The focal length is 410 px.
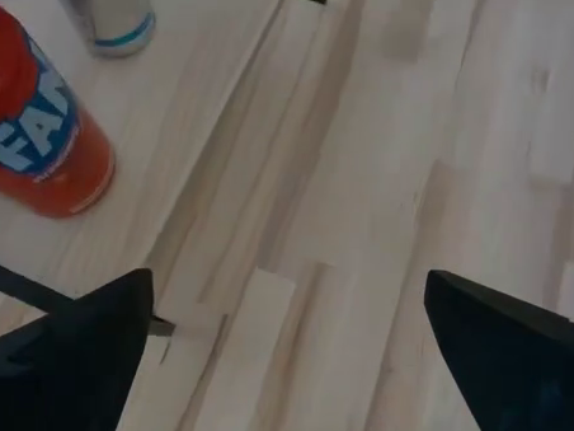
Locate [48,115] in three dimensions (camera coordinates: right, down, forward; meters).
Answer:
(-0.101, -0.042, 0.167)

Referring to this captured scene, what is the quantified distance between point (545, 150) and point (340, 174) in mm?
212

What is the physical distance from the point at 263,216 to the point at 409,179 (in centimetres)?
15.0

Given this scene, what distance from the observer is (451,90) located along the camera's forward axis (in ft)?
1.477

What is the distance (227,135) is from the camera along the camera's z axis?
0.421 meters

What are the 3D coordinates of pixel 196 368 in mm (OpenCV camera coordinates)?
(-80, 134, 355)

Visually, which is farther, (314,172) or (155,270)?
(314,172)

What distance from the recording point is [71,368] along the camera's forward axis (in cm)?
6.6

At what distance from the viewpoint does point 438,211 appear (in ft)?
1.343

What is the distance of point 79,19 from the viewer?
0.799ft

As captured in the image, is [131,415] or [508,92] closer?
[131,415]

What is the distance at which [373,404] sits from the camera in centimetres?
35.5

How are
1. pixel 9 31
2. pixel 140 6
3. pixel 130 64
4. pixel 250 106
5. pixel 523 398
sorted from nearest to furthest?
pixel 523 398
pixel 9 31
pixel 140 6
pixel 130 64
pixel 250 106

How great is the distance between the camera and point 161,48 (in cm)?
27.7

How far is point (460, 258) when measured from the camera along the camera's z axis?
39.7 centimetres

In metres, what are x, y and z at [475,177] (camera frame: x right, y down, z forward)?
(0.187, -0.038, 0.422)

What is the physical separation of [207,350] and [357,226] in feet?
0.591

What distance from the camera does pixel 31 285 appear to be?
0.649 feet

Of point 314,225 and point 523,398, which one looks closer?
point 523,398

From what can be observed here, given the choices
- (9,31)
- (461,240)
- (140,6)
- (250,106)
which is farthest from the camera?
(250,106)

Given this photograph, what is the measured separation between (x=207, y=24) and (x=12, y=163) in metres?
0.173

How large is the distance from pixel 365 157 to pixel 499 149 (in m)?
0.139

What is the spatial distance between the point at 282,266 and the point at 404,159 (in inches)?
6.50
